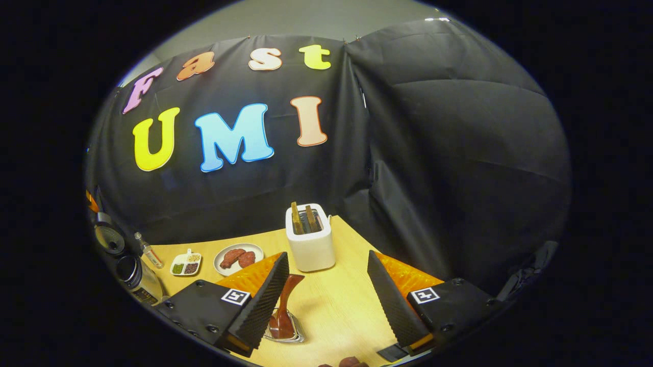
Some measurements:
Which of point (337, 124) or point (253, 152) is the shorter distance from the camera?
point (253, 152)
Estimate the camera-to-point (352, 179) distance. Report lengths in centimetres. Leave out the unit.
88.6
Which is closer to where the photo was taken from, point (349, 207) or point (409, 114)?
point (409, 114)
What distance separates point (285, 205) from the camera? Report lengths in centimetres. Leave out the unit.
76.6
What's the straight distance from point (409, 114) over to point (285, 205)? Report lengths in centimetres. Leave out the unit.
76.2
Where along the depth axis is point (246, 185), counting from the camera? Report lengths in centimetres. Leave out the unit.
66.7
